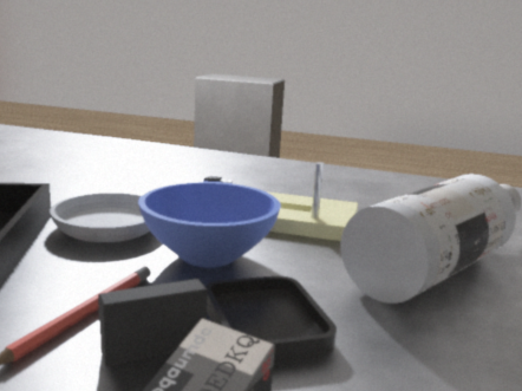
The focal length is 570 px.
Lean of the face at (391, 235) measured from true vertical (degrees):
0
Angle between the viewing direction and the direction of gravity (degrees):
73
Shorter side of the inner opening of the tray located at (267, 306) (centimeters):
5.7
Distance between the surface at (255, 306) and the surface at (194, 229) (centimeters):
6.5
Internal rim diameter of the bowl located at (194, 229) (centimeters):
9.7
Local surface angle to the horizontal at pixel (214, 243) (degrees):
61
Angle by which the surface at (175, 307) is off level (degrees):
90
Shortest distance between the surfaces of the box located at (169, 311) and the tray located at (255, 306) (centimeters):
1.0
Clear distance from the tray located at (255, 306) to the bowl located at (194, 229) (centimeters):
2.4
